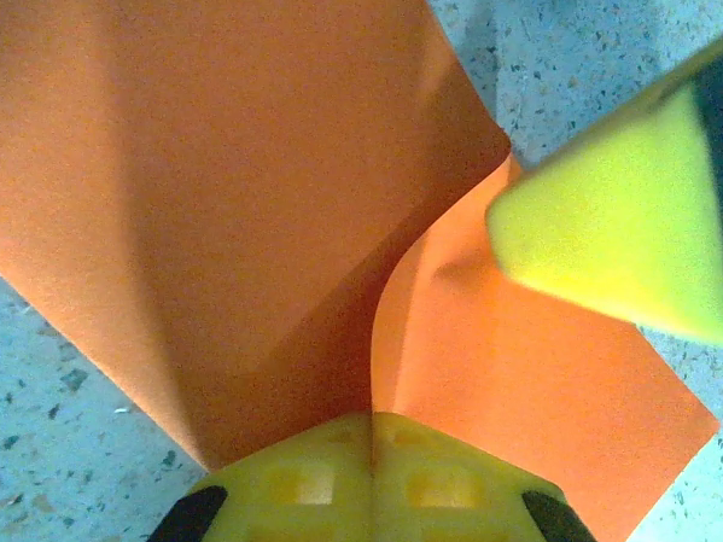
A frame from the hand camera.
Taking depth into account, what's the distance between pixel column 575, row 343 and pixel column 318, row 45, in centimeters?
9.7 centimeters

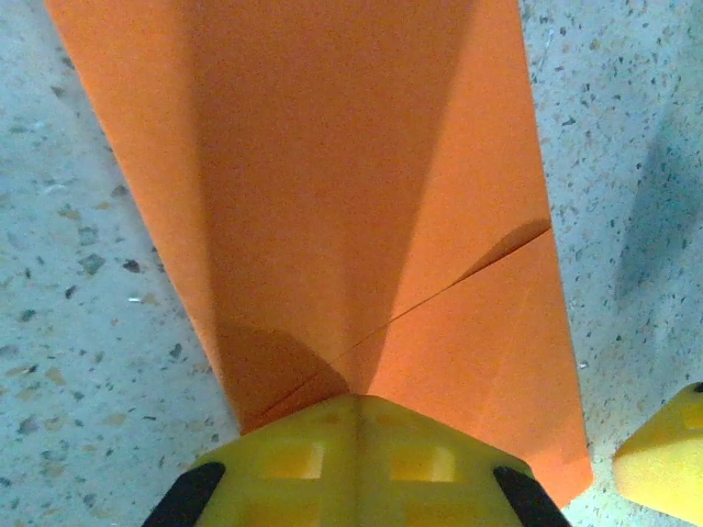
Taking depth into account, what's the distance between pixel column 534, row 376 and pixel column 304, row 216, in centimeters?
8.6 centimeters

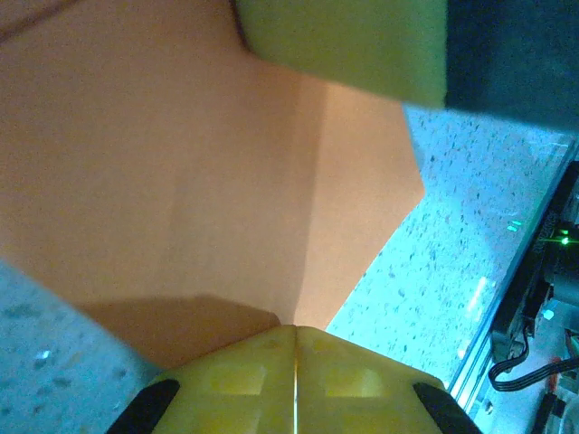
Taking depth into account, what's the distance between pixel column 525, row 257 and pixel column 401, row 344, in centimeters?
18.6 centimeters

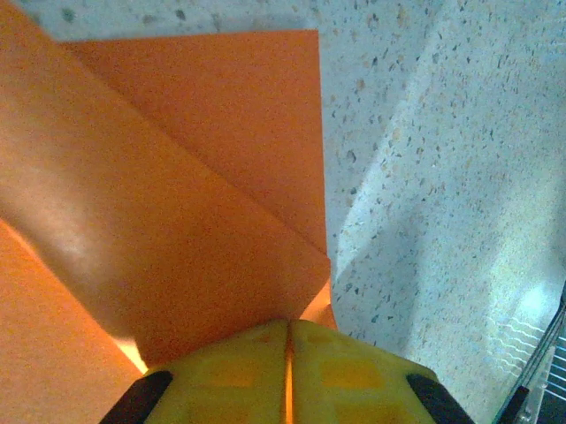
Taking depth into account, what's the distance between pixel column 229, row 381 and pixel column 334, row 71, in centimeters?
7.4 centimeters

